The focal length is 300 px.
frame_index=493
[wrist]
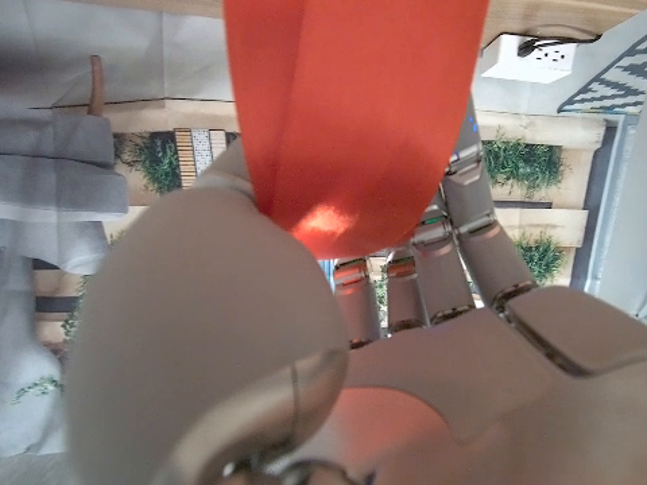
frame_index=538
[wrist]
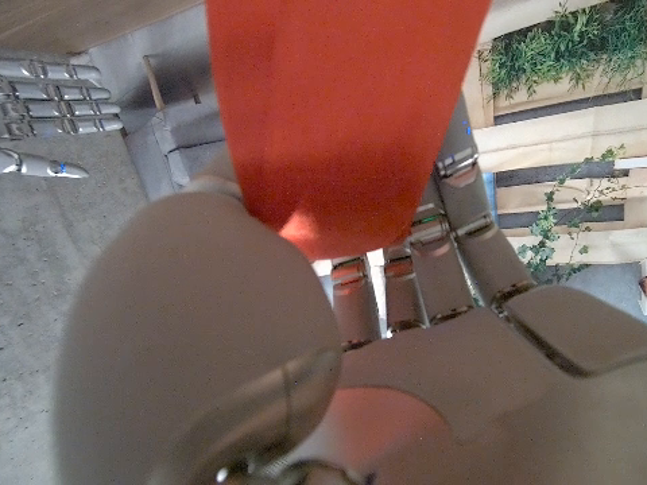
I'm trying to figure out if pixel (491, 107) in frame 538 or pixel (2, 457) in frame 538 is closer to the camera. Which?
pixel (491, 107) in frame 538
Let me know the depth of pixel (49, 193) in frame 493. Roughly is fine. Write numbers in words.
six hundred sixty-three millimetres
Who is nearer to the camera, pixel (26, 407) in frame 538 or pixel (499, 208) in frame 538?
pixel (499, 208) in frame 538
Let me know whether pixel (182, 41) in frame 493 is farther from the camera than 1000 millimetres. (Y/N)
N
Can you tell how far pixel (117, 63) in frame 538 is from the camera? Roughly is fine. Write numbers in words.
eight hundred thirty millimetres
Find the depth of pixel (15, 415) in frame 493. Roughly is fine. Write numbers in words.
seven hundred sixty-four millimetres
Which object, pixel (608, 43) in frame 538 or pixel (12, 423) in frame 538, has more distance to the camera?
pixel (12, 423) in frame 538
